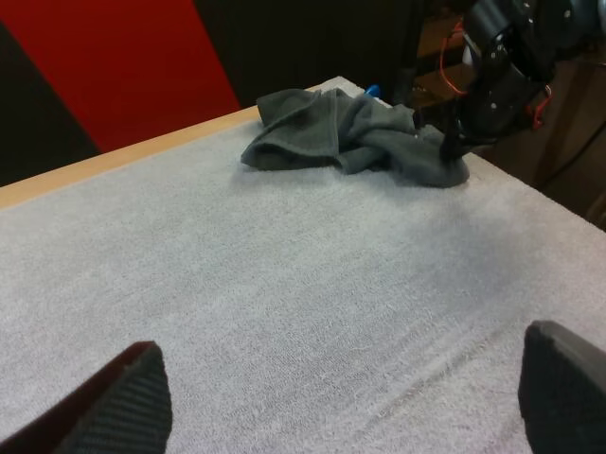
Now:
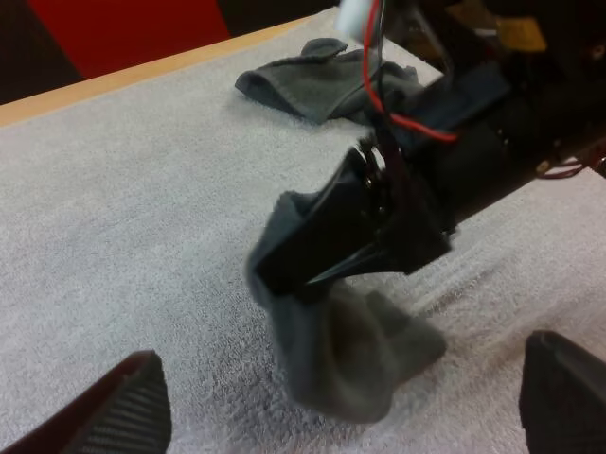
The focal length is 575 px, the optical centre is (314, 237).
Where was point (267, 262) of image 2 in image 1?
moved
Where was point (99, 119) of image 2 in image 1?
[115, 191]
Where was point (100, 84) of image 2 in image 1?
[116, 158]
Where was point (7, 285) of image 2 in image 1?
[25, 357]
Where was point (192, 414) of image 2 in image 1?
out of view
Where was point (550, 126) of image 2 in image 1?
moved
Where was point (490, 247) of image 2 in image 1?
[499, 307]
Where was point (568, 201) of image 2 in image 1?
[574, 259]
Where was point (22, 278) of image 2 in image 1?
[40, 350]
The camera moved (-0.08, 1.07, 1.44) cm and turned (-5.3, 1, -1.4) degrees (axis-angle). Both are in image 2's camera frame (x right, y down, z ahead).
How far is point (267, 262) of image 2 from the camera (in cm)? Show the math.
Match in image 1: it moved, so can't triangulate
Depth by eye ≈ 28.1 cm
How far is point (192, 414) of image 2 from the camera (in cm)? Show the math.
Match in image 1: out of view, so can't triangulate
Depth by eye ≈ 43.4 cm
